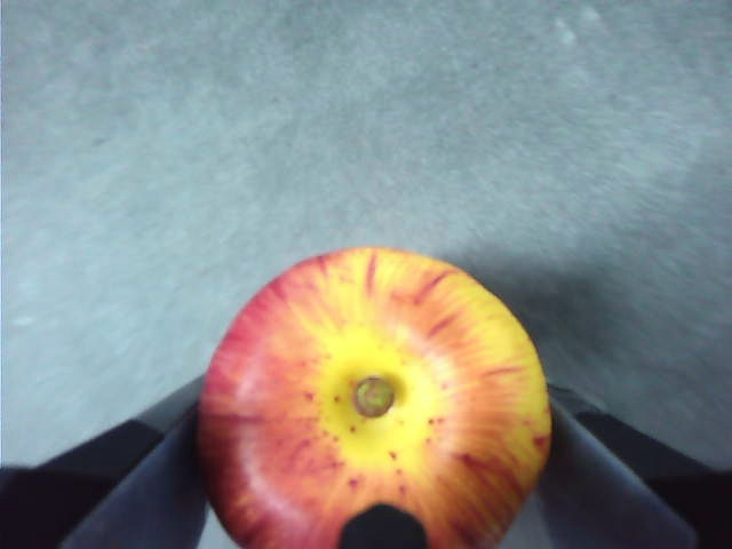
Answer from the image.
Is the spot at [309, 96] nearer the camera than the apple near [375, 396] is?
no
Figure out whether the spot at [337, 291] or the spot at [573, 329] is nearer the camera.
the spot at [337, 291]
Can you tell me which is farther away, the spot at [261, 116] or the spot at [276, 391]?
the spot at [261, 116]
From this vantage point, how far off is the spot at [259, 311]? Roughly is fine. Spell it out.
ten centimetres
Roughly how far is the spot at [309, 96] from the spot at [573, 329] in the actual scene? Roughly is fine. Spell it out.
eleven centimetres
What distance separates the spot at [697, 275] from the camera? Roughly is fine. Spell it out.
sixteen centimetres
